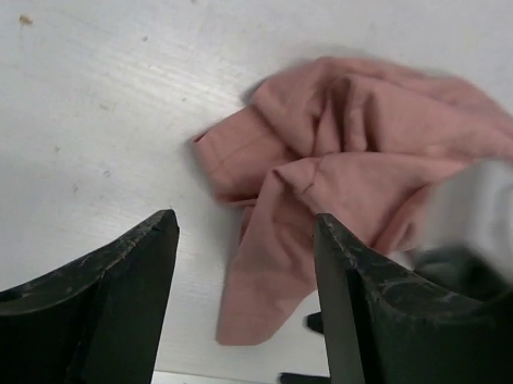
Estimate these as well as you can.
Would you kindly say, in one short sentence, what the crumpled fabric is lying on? The crumpled fabric is lying on a flat, pale surface.
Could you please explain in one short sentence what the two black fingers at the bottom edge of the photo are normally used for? They are normally used for grasping and picking up objects.
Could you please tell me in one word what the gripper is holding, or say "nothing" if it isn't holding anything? Nothing
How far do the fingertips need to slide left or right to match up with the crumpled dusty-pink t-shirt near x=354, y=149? 74 mm to the right
